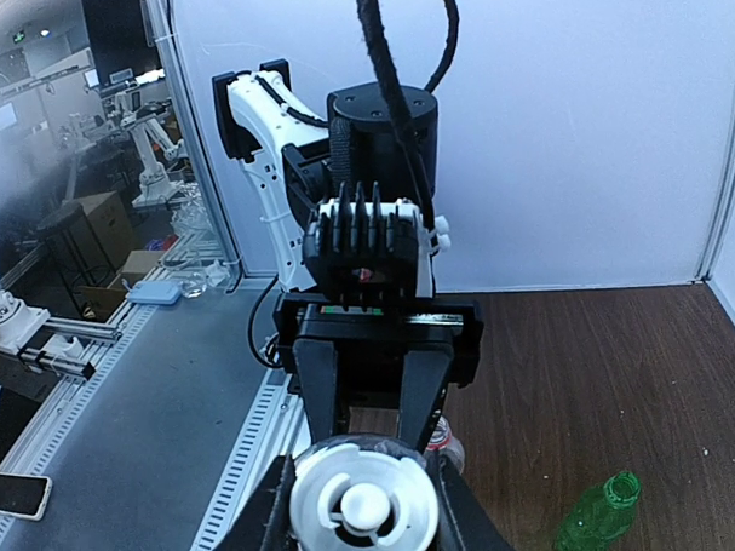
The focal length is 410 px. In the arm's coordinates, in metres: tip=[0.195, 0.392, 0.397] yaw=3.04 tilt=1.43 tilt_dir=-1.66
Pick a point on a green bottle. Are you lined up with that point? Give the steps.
Green bottle: at (602, 517)
Spot straight below the gripper: (359, 477)
Error right in the image ≈ 0.181 m
Error up in the image ≈ 0.055 m (as if seen from straight overhead; perspective puts the point's pixel below the landing spot)
Image right, in the arm's axes = (cos(yaw), sin(yaw)) = (cos(3.04), sin(3.04)) = (-0.995, 0.101)
Image up, in the arm's axes = (-sin(yaw), cos(yaw)) = (-0.101, -0.995)
Move = error right · image right + error up · image up = 0.181 · (-0.995, 0.101) + 0.055 · (-0.101, -0.995) = (-0.186, -0.036) m
Target = tip + move = (0.195, 0.392) + (-0.186, -0.036) = (0.009, 0.356) m
Distance to move = √((-0.186)² + (-0.036)²) = 0.189 m
Lined up (within 0.02 m)? 0.189 ≥ 0.02, so no
